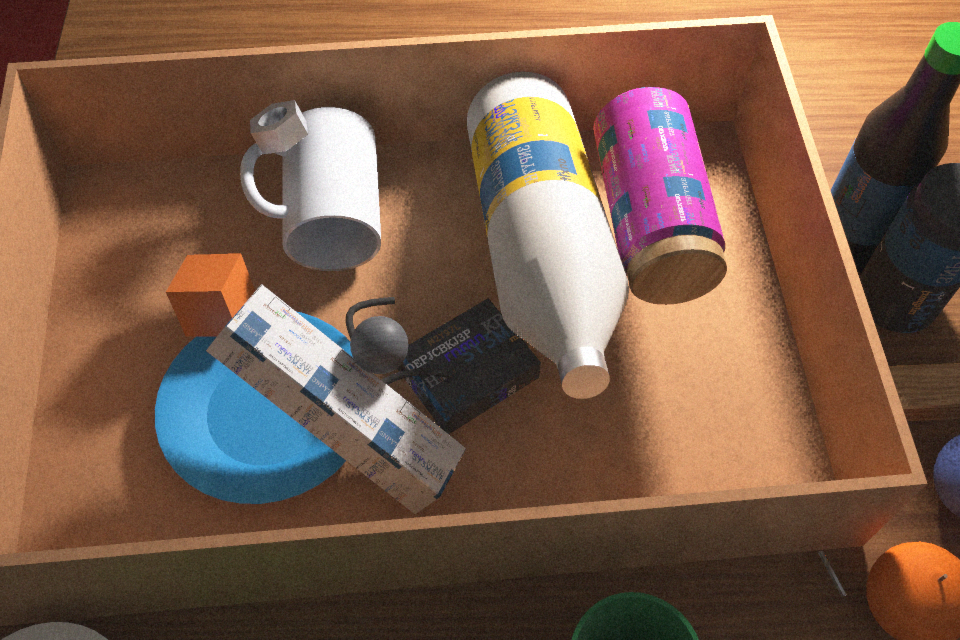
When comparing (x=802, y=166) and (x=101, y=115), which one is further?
(x=101, y=115)

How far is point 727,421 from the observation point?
78.0cm

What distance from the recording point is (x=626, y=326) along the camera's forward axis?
32.33 inches

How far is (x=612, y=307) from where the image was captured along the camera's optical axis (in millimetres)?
675

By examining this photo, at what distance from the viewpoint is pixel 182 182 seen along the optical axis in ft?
2.918

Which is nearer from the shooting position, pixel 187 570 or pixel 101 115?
pixel 187 570

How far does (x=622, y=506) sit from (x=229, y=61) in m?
0.460

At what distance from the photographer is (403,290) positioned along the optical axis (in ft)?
2.744

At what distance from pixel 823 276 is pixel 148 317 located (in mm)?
516

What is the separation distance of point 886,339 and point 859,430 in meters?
0.142

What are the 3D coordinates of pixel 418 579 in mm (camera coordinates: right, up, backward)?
(-42, -176, -703)

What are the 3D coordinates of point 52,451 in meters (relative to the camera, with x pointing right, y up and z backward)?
(-0.314, -0.097, -0.764)

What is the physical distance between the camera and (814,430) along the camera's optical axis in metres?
0.777

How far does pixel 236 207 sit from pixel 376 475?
0.955 feet

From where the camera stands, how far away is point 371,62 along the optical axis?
0.826 metres

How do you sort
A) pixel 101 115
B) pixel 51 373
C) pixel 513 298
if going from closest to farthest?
pixel 513 298 → pixel 51 373 → pixel 101 115

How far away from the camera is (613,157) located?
0.741 meters
